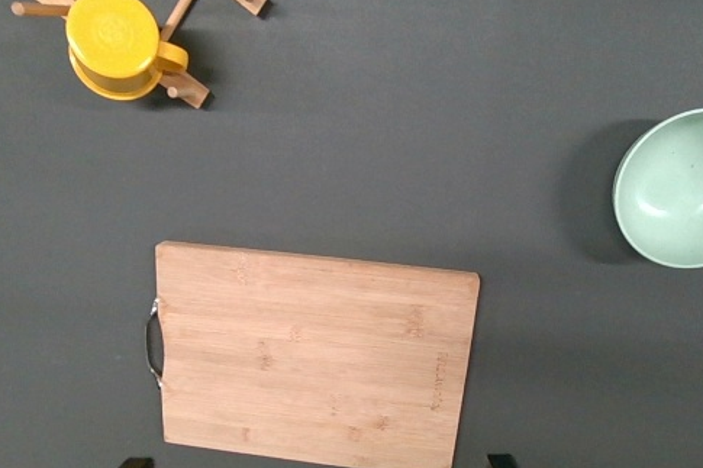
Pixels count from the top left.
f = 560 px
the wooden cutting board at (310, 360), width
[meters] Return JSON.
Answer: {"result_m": 0.324}
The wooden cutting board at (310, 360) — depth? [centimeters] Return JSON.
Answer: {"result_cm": 59.9}
